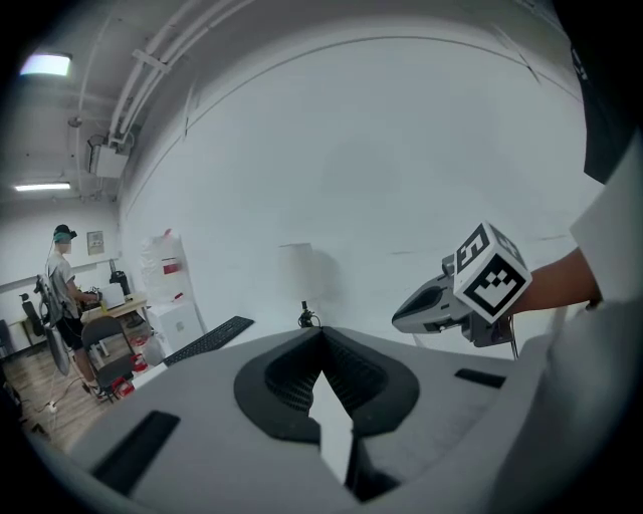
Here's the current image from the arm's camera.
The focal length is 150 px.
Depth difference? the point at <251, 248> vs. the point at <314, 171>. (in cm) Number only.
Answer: 13.9
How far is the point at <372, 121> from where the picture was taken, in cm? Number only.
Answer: 43.1
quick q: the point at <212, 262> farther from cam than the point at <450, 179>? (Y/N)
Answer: Y.
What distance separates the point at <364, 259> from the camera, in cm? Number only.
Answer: 52.3
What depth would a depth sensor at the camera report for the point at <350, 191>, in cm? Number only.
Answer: 50.1
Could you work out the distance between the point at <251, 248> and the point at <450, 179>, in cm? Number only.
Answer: 84.1
